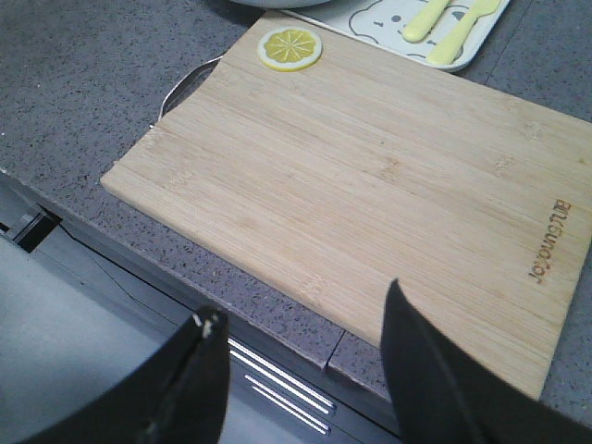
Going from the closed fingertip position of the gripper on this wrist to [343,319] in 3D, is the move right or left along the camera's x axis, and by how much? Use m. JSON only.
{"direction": "right", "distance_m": 0.029}

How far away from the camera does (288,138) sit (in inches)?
14.39

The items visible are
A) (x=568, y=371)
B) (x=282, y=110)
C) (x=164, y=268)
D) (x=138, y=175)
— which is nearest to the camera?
(x=568, y=371)

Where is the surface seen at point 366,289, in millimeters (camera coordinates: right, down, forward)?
(48, 51, 297)

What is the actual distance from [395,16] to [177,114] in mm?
242

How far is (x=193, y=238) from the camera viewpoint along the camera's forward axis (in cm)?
32.9

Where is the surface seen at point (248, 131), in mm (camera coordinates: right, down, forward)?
(-36, -65, 371)

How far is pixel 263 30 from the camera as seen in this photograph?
43.1cm

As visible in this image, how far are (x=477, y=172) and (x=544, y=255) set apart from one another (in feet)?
0.244

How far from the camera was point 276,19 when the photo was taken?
0.440 metres

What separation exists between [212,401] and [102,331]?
1221mm

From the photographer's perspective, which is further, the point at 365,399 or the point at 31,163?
the point at 31,163

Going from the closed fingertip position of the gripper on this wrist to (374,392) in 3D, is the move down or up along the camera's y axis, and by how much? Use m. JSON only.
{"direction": "down", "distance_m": 0.079}

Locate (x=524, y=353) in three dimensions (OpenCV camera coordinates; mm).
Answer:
(137, 84, 272)

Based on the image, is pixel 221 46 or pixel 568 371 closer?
pixel 568 371

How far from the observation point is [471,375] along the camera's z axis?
7.8 centimetres

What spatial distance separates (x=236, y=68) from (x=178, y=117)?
7.2 cm

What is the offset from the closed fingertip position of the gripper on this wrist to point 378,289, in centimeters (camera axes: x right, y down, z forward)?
(5.3, 1.9, 18.0)

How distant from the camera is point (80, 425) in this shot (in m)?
0.066

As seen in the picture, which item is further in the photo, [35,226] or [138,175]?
[35,226]

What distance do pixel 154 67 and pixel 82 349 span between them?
95.9 cm

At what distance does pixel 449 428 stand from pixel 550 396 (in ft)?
0.860

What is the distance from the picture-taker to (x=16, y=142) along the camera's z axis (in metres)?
0.394

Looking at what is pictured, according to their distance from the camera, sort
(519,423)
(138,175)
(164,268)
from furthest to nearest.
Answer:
(138,175), (164,268), (519,423)

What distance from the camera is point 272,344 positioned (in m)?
0.320

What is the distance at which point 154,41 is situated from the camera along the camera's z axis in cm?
45.4

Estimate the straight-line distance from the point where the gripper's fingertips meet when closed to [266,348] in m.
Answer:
0.243
